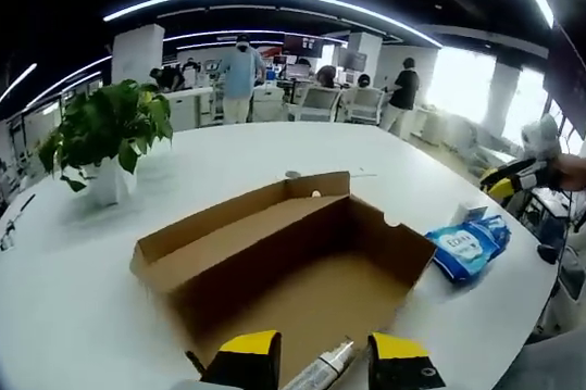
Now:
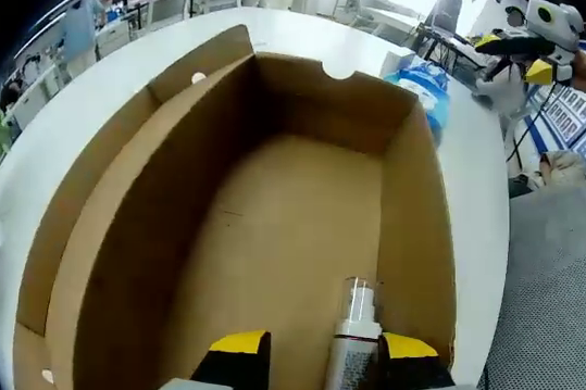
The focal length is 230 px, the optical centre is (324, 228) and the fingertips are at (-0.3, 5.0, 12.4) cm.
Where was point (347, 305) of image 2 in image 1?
[334, 348]
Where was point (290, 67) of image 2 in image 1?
[366, 211]
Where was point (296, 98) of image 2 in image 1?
[365, 231]
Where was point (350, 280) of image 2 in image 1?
[345, 341]
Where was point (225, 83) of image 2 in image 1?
[326, 210]
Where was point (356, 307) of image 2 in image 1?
[338, 351]
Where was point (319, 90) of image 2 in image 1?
[378, 230]
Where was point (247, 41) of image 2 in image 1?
[347, 186]
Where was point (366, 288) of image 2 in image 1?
[350, 346]
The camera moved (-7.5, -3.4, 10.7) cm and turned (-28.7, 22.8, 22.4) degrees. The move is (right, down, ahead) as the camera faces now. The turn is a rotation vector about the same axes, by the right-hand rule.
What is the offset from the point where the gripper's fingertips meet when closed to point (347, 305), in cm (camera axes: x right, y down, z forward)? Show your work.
In image 1: (334, 348)
Lens distortion: too large to triangulate
Depth ≈ 14.3 cm
Right of the camera ≈ 1.5 cm
Down from the camera ≈ 5.0 cm
Offset = (right, down, depth) - fingertips = (1.5, 5.0, 14.3) - (-0.3, 5.0, 12.4) = (1.8, 0.0, 1.9) cm
If I closed now, would that point be between the fingertips? no
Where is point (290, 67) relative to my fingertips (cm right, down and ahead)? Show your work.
In image 1: (366, 211)
Lens distortion: too large to triangulate
Depth ≈ 16.0 cm
Right of the camera ≈ -2.9 cm
Down from the camera ≈ -13.8 cm
Offset = (right, down, depth) - fingertips = (-2.9, -13.8, 16.0) - (-0.3, 5.0, 12.4) = (-2.6, -18.8, 3.6) cm
If I closed now, would that point be between the fingertips? no
